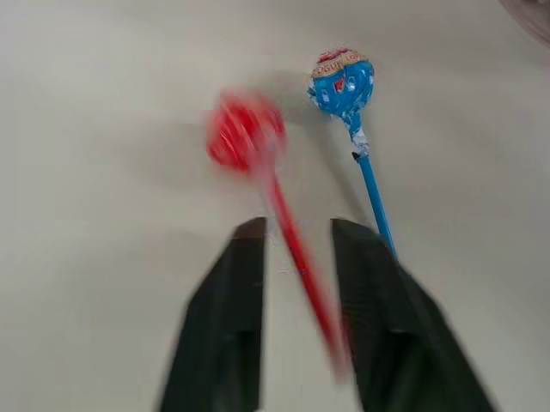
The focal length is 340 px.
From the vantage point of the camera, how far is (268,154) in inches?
5.42

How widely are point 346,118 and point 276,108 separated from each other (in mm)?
31

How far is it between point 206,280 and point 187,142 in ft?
0.252

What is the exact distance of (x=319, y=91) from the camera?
13.8cm

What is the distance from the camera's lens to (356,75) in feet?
0.445

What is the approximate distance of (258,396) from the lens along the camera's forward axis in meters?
0.074

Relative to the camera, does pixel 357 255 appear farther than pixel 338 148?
No

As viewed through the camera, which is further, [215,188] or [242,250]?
[215,188]

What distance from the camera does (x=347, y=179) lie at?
14.0 centimetres

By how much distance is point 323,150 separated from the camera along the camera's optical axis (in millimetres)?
146

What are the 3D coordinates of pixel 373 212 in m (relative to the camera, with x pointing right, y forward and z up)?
(0.040, 0.138, -0.002)

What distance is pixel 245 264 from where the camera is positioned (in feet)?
0.244

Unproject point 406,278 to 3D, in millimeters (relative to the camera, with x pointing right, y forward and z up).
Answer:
(27, 70, -15)

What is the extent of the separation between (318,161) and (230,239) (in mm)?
68

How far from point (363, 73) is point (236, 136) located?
57 mm

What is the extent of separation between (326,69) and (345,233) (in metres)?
0.083

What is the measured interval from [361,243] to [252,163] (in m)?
0.069

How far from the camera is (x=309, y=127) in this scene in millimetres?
148

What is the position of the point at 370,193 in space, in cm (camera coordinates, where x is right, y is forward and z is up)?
(3.8, 13.6, 0.5)

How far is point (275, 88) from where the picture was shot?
0.150 metres
